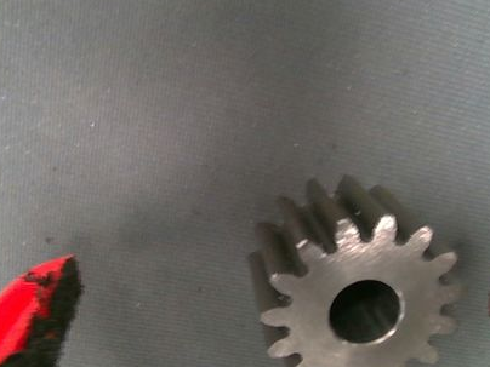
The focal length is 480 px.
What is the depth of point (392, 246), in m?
0.09
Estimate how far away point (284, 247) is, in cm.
10.6
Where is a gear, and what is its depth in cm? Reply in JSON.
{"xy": [354, 256], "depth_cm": 9.3}
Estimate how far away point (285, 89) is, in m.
0.11
